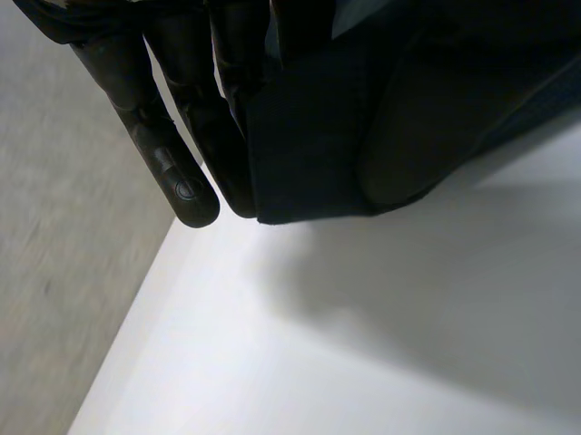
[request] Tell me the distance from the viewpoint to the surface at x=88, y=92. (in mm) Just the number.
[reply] 477
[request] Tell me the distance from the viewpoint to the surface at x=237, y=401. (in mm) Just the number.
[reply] 168
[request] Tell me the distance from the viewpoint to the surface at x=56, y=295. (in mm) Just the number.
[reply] 440
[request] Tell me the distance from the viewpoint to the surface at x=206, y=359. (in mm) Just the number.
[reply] 214
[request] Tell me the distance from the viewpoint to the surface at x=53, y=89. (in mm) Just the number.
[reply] 455
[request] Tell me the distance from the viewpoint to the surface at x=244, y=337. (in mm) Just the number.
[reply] 190
